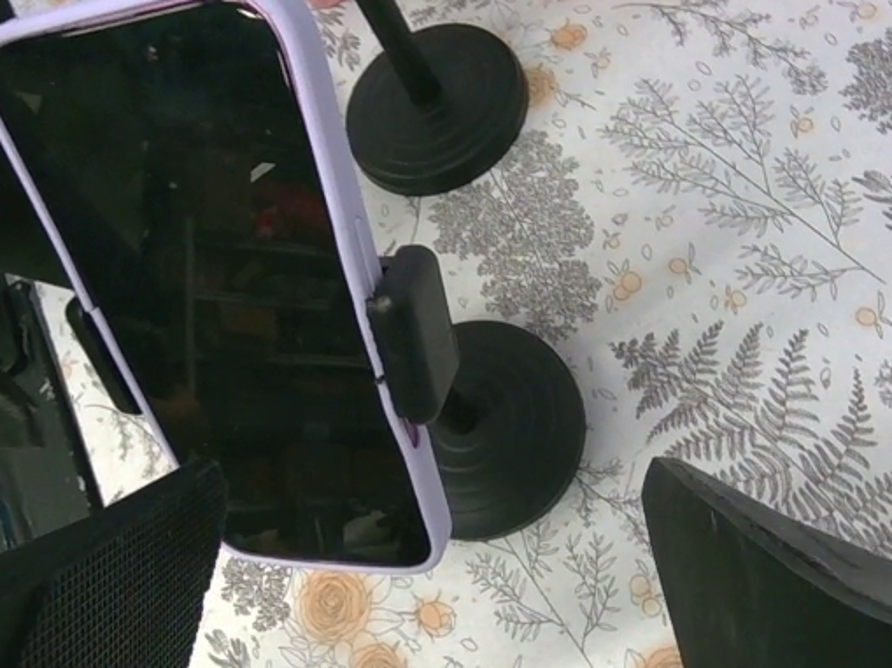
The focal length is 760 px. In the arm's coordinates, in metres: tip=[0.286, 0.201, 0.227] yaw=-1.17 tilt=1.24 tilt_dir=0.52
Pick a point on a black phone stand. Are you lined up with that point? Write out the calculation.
Black phone stand: at (481, 384)
Where the gripper would land if it went straight down: (601, 578)
Offset right in the image: about -0.050 m
Offset up in the image: about 0.094 m
Image right, in the arm's axes = (cos(yaw), sin(yaw)) = (cos(-1.17), sin(-1.17)) = (0.390, -0.921)
Image up, in the arm's axes = (-sin(yaw), cos(yaw)) = (0.921, 0.390)
Move = offset right * image right + offset up * image up = -0.050 * (0.390, -0.921) + 0.094 * (0.921, 0.390) = (0.067, 0.083) m
Target = tip + move = (0.286, 0.201) + (0.067, 0.083) = (0.353, 0.284) m
Length of the move = sqrt(0.067^2 + 0.083^2) = 0.107 m
Lined up (within 0.02 m)? 0.107 >= 0.02, so no
